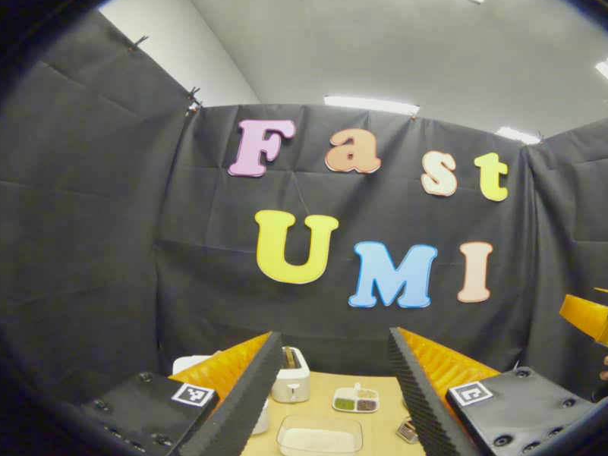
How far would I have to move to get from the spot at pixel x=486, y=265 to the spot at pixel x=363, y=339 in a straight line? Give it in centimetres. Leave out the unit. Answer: 72
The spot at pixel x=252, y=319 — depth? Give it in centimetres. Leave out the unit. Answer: 106
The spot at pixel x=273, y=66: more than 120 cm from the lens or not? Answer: Yes
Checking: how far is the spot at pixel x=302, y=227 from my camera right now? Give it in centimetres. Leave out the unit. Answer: 110
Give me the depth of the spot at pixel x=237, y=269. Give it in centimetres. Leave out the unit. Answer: 110
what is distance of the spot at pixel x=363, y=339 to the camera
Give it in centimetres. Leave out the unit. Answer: 99
